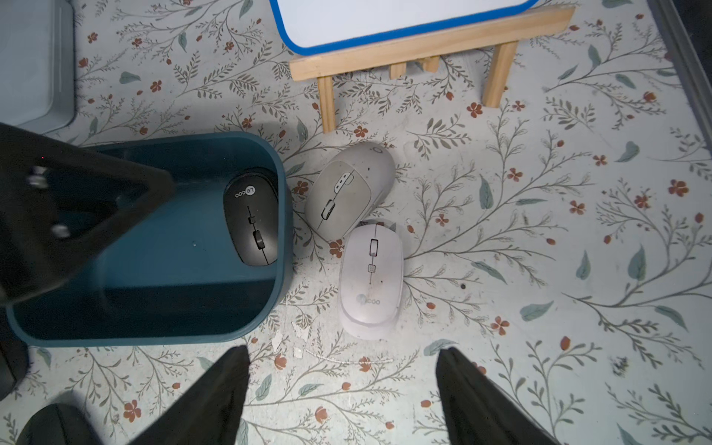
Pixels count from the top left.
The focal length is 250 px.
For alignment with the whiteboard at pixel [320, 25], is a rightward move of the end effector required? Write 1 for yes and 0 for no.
0

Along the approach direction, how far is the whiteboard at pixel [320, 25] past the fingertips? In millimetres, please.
179 mm

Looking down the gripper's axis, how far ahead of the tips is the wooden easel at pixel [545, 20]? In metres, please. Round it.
0.17 m

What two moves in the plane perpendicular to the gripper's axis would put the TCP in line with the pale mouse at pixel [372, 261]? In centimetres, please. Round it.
right: 2 cm; down: 5 cm

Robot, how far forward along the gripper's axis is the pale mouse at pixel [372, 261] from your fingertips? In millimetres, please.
125 mm

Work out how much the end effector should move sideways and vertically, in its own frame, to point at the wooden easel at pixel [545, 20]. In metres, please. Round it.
right: 0.15 m; up: 0.13 m

